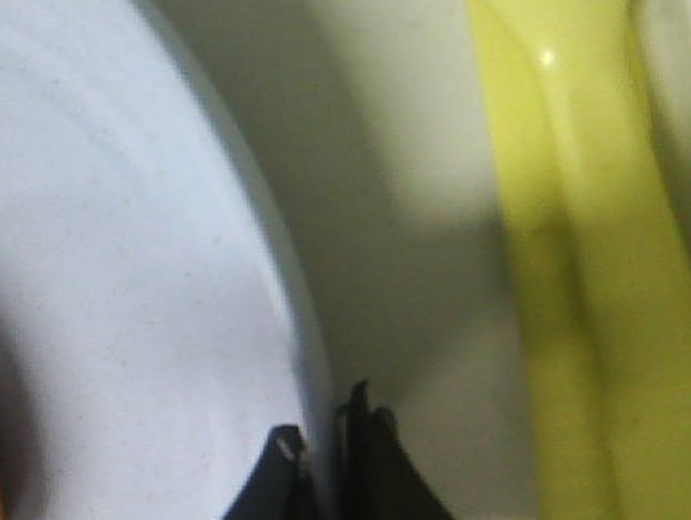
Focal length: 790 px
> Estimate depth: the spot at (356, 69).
Depth: 13.3 cm.
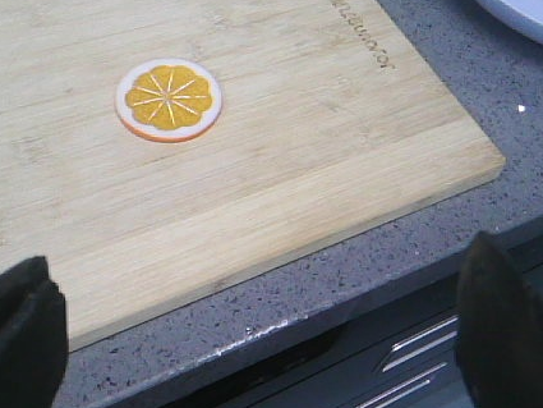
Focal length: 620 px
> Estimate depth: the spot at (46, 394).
Depth: 10.0 cm.
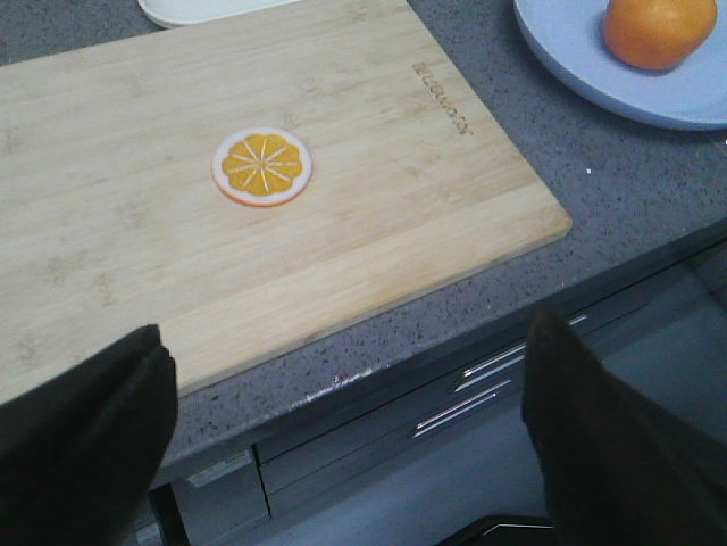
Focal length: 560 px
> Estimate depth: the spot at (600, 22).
Depth: 44.7 cm.
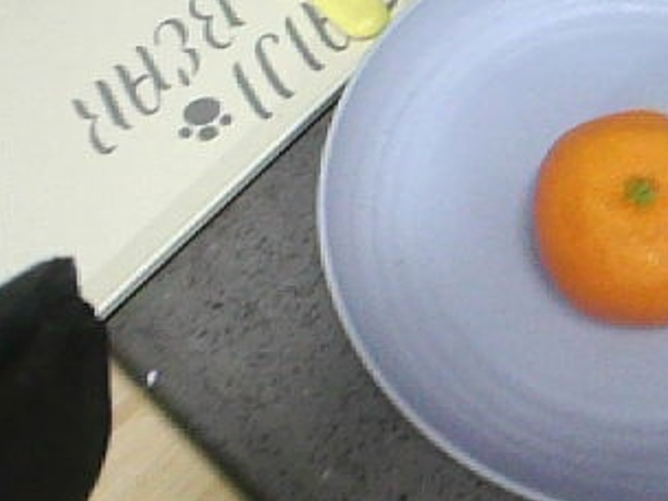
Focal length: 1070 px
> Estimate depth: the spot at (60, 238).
Depth: 42.4 cm.
